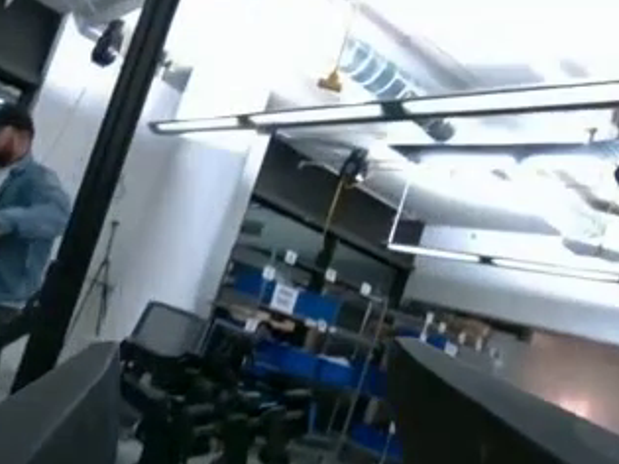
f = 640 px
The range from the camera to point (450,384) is 0.09 m.
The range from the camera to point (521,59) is 3.37 m.
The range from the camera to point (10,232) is 2.07 m.
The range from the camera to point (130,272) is 3.88 m.
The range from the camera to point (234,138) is 3.88 m.
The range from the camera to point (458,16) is 3.18 m.
